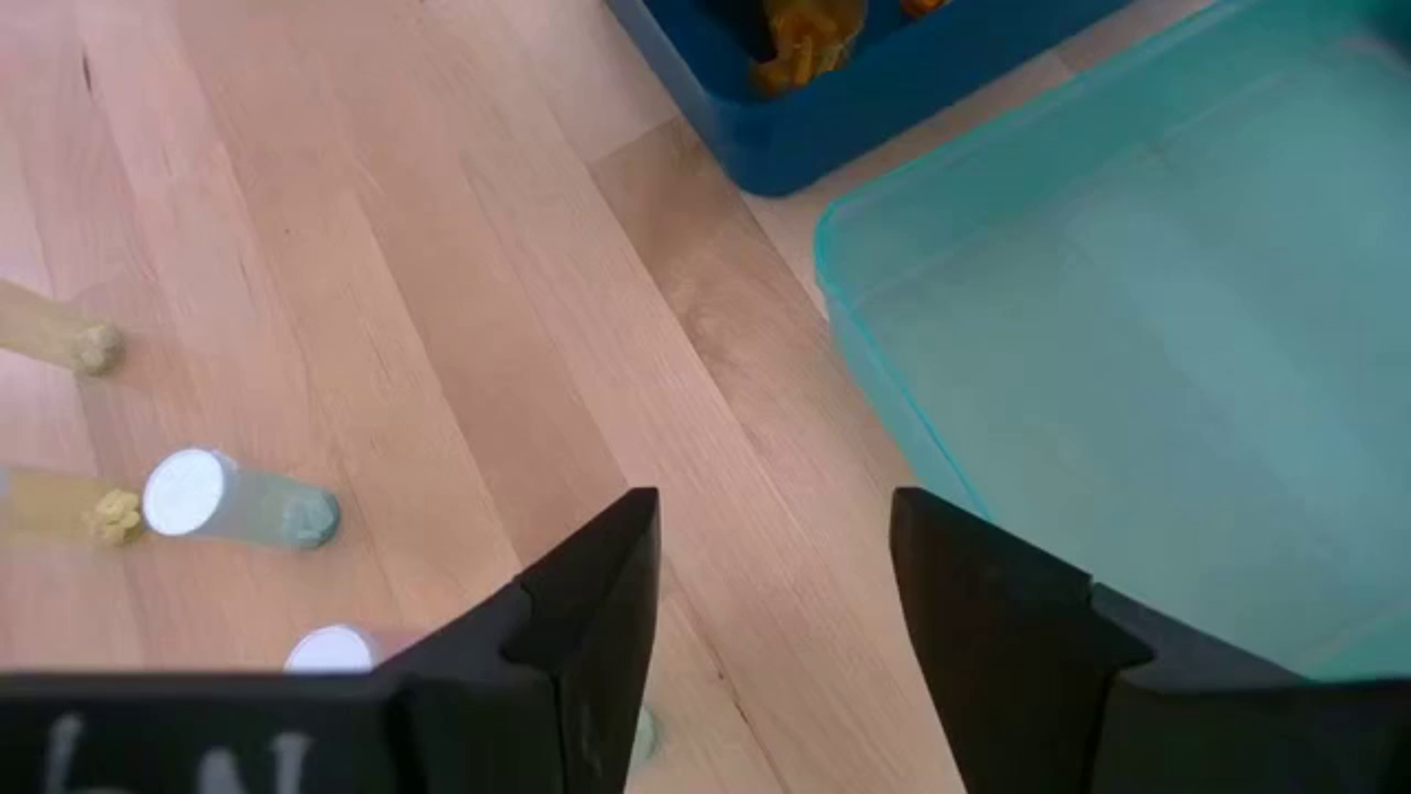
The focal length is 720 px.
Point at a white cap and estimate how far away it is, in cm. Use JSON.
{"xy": [188, 484], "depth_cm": 20.7}
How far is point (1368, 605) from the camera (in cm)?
21.1
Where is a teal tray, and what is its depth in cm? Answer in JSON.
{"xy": [1114, 283], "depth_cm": 25.0}
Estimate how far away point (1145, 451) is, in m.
0.233
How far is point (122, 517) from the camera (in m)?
0.266
